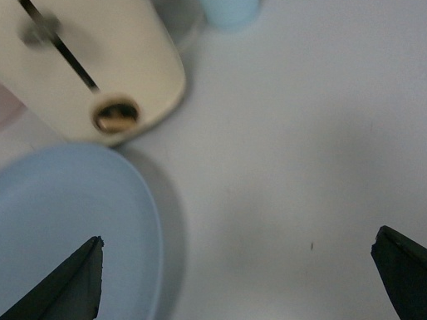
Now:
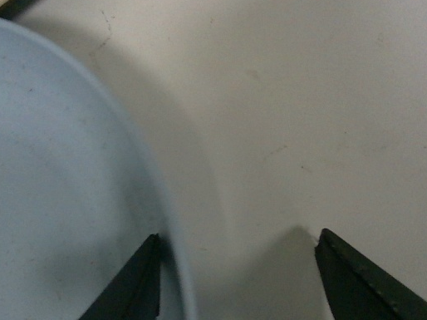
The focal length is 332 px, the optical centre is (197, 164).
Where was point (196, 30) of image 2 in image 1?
[210, 169]
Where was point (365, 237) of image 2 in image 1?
[265, 276]
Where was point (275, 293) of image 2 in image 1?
[219, 296]
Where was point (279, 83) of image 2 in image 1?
[242, 200]
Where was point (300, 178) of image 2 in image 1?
[242, 244]
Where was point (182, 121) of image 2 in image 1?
[195, 210]
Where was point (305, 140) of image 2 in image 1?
[248, 228]
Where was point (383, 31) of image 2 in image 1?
[292, 184]
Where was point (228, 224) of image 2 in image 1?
[205, 261]
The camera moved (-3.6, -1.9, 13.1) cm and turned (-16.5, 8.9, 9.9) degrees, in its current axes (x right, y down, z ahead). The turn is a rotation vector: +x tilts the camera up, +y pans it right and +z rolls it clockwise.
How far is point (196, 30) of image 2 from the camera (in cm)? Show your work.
In image 1: (210, 169)
Lens distortion: small
With the camera's turn undone = (210, 169) rotated by (16.5, -8.9, -9.9) degrees = (150, 73)
Disparity in x = 150 - 196 = -46 px
Pixels from centre = 150 - 197 = -47 px
Depth = (focal length · move right - pixels from centre · move ahead) / disparity = (332 · (-3.6) - (-47) · 13.1) / (-46) = (-1195.2 - (-615.7)) / (-46) = -579.5 / (-46) = 12.6 cm
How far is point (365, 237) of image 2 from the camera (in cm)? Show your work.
In image 1: (265, 276)
Lens distortion: small
With the camera's turn undone = (265, 276) rotated by (16.5, -8.9, -9.9) degrees = (219, 167)
Disparity in x = 219 - 365 = -146 px
Pixels from centre = 219 - 197 = 22 px
Depth = (focal length · move right - pixels from centre · move ahead) / disparity = (332 · (-3.6) - 22 · 13.1) / (-146) = (-1195.2 - 288.2) / (-146) = -1483.4 / (-146) = 10.2 cm
